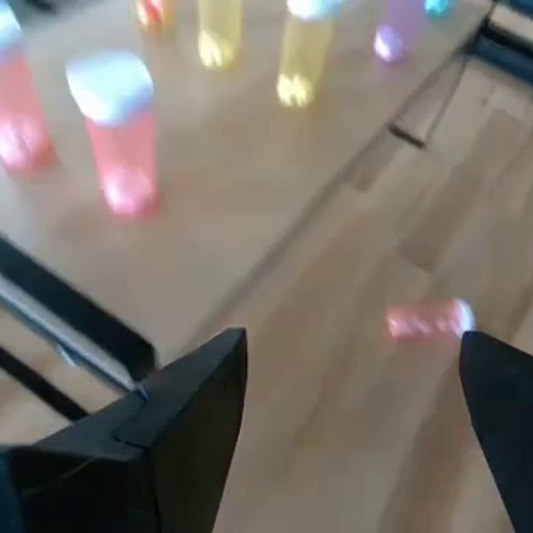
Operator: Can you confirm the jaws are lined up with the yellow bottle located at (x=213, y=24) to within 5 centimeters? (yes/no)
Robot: No
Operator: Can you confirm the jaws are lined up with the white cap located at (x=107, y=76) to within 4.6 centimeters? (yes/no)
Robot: No
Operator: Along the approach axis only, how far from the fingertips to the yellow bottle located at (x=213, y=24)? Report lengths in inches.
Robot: Still 7.5 inches.
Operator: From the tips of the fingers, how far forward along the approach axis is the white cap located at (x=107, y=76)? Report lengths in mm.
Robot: Roughly 80 millimeters ahead of the tips.
